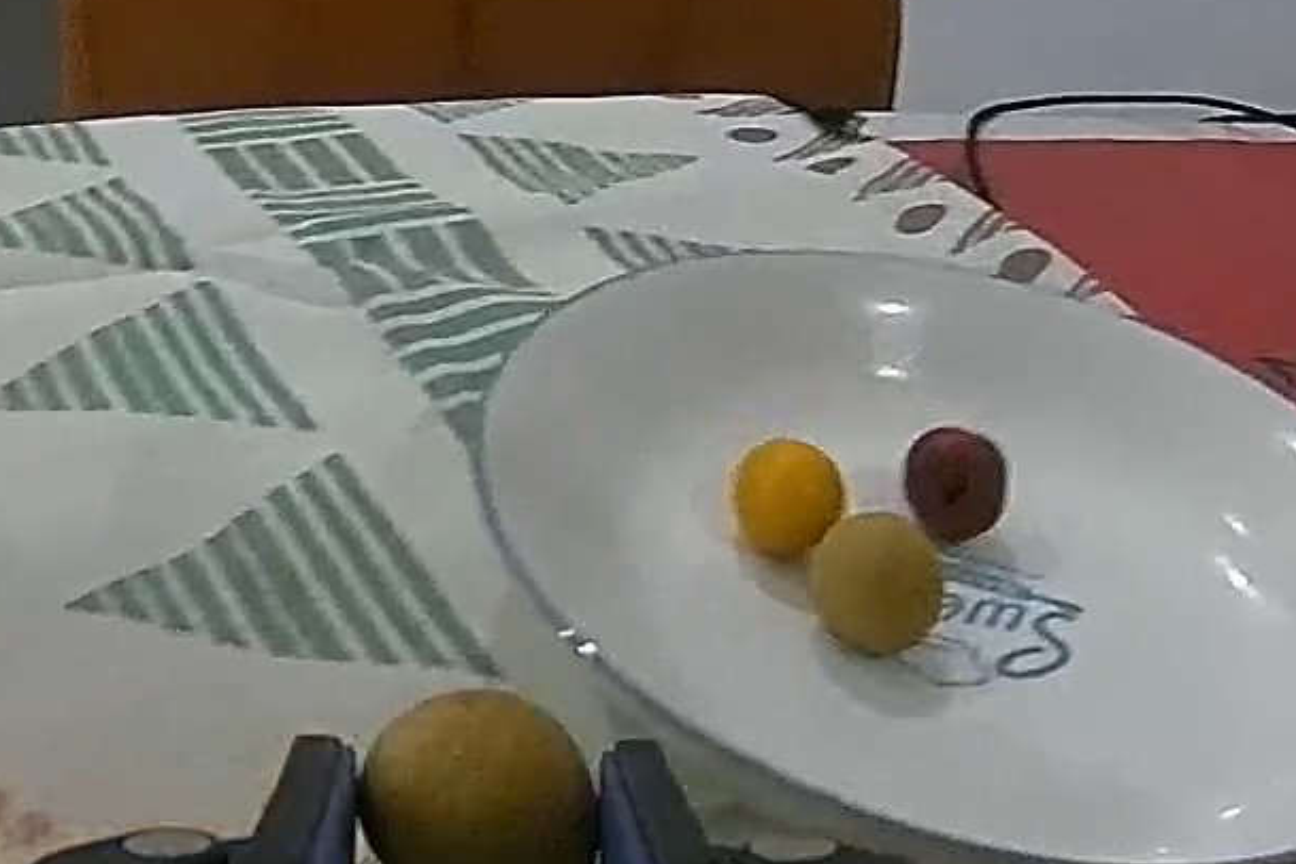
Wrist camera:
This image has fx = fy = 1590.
Q1. Please estimate how far the small yellow fruit @ x=873, y=579 lies from the small red fruit @ x=954, y=473.
A1. 5.0 centimetres.

Q2. need width of the small yellow fruit @ x=873, y=579
A2. 2.5 centimetres.

Q3. What's the depth of the small yellow fruit @ x=873, y=579 in this frame?
A3. 29.1 centimetres.

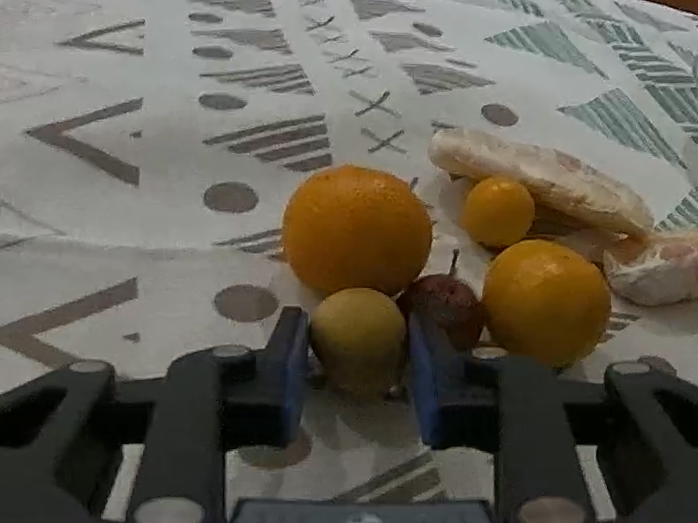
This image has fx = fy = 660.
Q4. Please estimate how far the small yellow fruit @ x=497, y=214 lies from the small orange fruit @ x=356, y=226.
A4. 6.8 centimetres.

Q5. What's the depth of the small orange fruit @ x=356, y=226 in this frame?
A5. 16.9 centimetres.

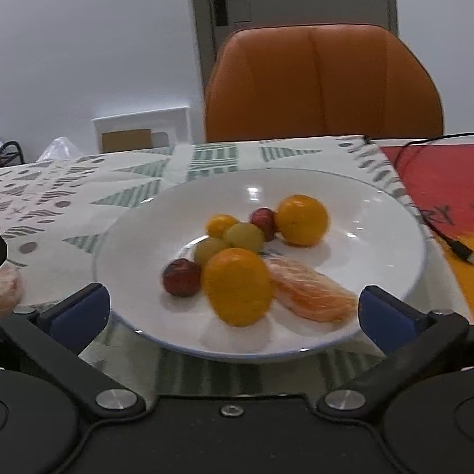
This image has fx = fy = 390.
Q6. Please estimate how far the small orange fruit @ x=216, y=227 lies from the white bowl @ x=372, y=244.
A6. 11.2 centimetres.

Q7. What's the depth of the yellow fruit @ x=236, y=276 in this frame?
A7. 20.0 centimetres.

